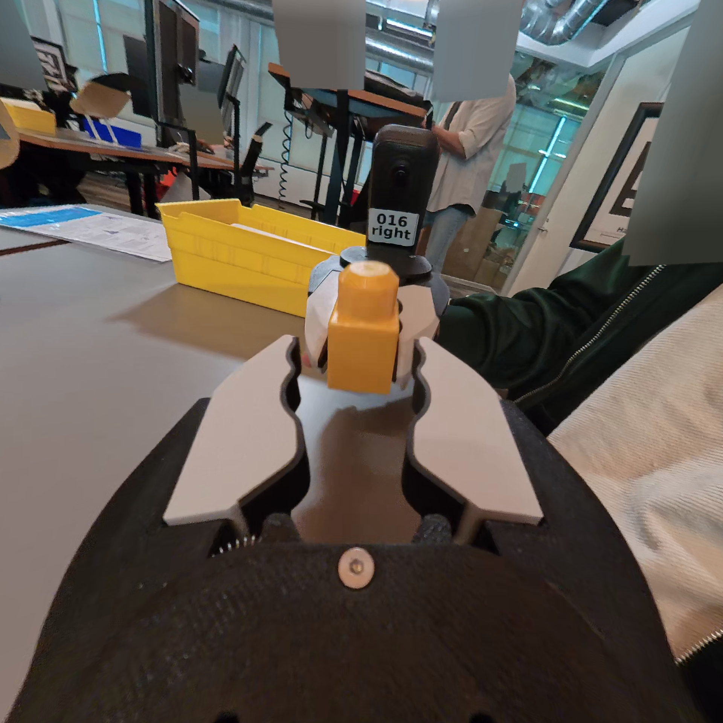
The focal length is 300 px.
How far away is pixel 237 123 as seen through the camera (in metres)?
1.39

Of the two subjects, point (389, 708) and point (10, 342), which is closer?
point (389, 708)

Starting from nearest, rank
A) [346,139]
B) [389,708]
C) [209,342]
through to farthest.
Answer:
[389,708] < [209,342] < [346,139]

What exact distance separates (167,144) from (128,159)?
1.78m

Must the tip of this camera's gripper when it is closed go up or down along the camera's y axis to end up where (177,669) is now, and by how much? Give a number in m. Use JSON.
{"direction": "down", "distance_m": 0.050}

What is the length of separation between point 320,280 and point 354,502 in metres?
0.15

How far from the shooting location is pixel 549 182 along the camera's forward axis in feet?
12.49

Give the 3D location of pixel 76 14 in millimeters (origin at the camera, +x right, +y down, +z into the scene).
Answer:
(-4606, -5604, 4905)

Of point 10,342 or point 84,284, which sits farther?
point 84,284

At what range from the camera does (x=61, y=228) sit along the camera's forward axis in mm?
510

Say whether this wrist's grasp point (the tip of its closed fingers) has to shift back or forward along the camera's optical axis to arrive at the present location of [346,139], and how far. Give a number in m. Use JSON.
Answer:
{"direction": "forward", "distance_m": 1.382}

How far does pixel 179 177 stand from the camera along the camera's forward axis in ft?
9.09

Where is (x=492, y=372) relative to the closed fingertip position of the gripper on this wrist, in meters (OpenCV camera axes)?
(0.171, 0.024, 0.248)

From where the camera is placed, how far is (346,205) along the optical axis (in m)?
2.39

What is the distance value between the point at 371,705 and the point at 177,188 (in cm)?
365.1

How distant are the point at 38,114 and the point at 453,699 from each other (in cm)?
286.2

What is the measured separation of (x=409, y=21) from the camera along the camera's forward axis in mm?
3910

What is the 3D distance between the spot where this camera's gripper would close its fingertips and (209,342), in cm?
25.1

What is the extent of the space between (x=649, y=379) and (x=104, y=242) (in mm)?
736

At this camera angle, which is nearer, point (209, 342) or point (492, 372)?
point (209, 342)

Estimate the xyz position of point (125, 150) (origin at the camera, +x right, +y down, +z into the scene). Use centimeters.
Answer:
(-156.5, -140.0, 201.6)

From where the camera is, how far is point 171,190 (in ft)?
9.26

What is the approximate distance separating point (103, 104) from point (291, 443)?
2992 mm

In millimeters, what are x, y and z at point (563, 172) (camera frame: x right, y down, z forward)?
(2163, -2018, 3242)

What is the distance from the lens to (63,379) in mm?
241

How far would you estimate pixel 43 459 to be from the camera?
0.610 feet

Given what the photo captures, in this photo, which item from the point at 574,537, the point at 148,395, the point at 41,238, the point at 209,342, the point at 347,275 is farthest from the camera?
the point at 41,238
